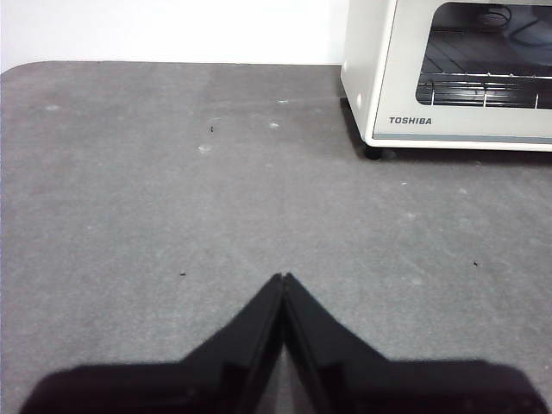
farther one between the point at <175, 155> and the point at <235, 90> ... The point at <235, 90>.
range delta the point at <342, 30> minus the point at <504, 392> ... 59.8cm.
the point at <342, 30> / the point at <235, 90> distance ... 22.3cm.
